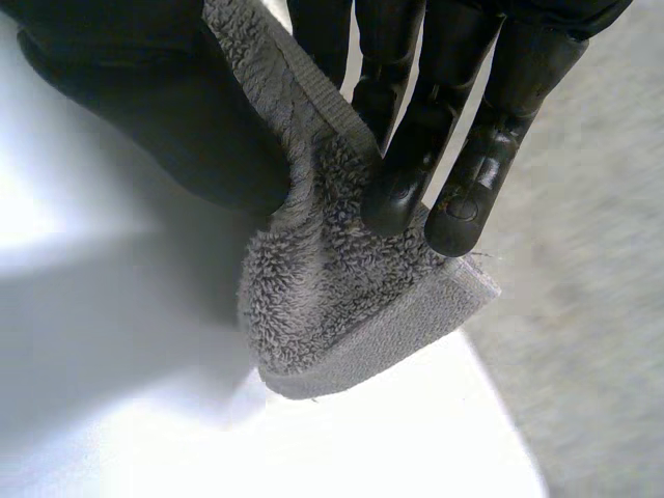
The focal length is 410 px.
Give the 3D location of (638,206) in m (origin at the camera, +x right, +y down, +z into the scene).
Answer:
(0.391, -0.049, 0.510)

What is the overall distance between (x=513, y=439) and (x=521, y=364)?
109 mm

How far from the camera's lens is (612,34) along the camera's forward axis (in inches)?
19.57

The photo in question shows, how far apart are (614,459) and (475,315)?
10.32 inches

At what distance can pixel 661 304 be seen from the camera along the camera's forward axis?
51.3 centimetres

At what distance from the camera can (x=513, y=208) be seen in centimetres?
57.4

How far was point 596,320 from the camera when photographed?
54.8 centimetres

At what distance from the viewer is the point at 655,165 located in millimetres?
496

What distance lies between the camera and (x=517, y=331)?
1.948ft

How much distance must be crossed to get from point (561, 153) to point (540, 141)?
31mm

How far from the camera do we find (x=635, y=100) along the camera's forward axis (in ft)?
1.628

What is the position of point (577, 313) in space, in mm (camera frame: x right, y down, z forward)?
(342, 94, 556)

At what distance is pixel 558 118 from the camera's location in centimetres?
53.4

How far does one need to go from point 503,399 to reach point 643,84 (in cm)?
46.1

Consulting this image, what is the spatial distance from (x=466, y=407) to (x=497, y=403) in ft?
0.338

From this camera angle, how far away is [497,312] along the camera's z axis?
0.602m

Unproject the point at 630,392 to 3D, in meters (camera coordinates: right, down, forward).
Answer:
(0.404, 0.197, 0.541)

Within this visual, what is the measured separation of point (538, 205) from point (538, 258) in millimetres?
74
